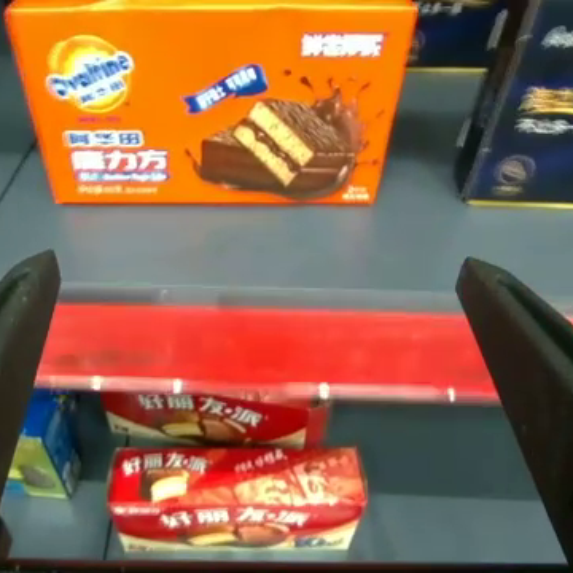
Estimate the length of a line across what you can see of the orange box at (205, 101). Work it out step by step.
True size ≈ 17.3 cm
Endpoints: (27, 101), (397, 101)
Size in the image = 397 - 27 = 370 px
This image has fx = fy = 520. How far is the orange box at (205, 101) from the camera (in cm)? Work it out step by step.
Depth = focal length · true size / size in the image = 520 · 17.3 / 370 = 24.3 cm
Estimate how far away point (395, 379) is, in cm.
23.7
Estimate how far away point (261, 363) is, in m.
0.24
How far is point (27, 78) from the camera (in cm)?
23.9
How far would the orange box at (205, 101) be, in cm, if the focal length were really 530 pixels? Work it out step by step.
Depth = focal length · true size / size in the image = 530 · 17.3 / 370 = 24.8 cm
